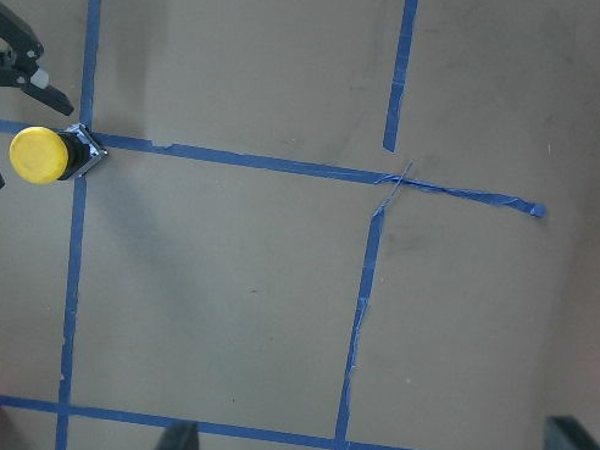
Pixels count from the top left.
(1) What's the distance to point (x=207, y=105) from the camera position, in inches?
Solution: 17.8 inches
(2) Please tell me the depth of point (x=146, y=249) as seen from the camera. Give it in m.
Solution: 0.473 metres
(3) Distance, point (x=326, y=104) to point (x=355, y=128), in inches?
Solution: 1.2 inches
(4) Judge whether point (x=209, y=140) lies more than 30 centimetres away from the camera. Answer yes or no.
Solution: yes
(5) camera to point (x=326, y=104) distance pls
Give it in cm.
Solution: 44.8 centimetres
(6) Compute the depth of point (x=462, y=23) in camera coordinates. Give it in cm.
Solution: 43.3 centimetres
